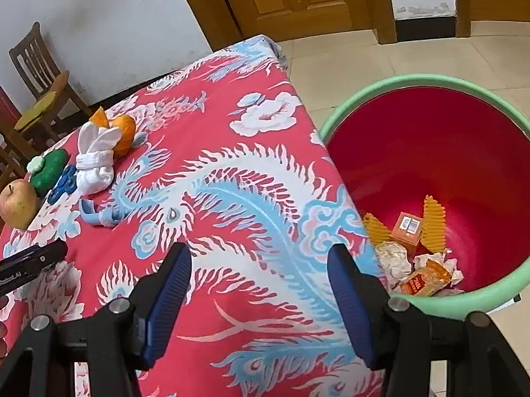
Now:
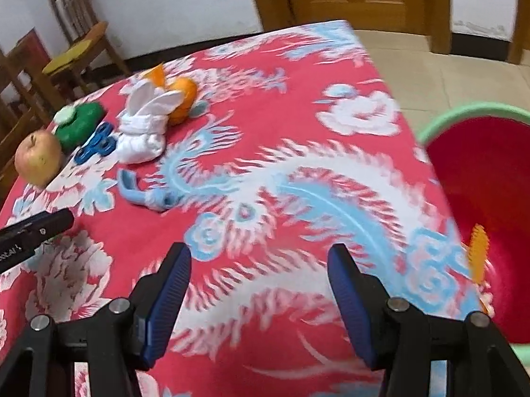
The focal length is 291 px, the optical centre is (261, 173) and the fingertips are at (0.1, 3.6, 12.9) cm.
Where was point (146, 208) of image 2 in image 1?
[102, 227]
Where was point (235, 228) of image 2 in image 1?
[166, 228]
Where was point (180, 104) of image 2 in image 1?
[120, 138]
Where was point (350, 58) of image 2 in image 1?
[262, 68]
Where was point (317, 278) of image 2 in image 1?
[226, 255]
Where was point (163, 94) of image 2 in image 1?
[105, 131]
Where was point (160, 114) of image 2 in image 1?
[106, 149]
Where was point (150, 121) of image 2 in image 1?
[98, 156]
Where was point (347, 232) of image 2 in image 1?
[249, 214]
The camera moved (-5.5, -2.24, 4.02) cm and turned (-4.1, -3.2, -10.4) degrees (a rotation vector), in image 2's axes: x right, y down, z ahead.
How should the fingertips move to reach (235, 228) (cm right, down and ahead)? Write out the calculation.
Same point in image 1: (166, 228)
Lens distortion: too large to triangulate
Estimated depth ≈ 20.0 cm
Right of the camera = (x - centre x) * depth / focal length = (235 - 261) * 20.0 / 291 = -1.8 cm
Down from the camera = (y - centre y) * depth / focal length = (228 - 173) * 20.0 / 291 = 3.8 cm
From the fingertips = (right, down, depth) - fingertips = (-1.8, 3.8, 20.0) - (0.1, 3.6, 12.9) = (-1.9, 0.2, 7.1) cm
Would the fingertips close on that exact spot? no
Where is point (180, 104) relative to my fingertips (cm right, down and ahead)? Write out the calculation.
Same point in image 1: (120, 138)
Lens distortion: too large to triangulate
Estimated depth ≈ 27.1 cm
Right of the camera ≈ -7.9 cm
Down from the camera ≈ -6.7 cm
From the fingertips = (right, down, depth) - fingertips = (-7.9, -6.7, 27.1) - (0.1, 3.6, 12.9) = (-8.0, -10.3, 14.2) cm
Would the fingertips close on that exact spot? no
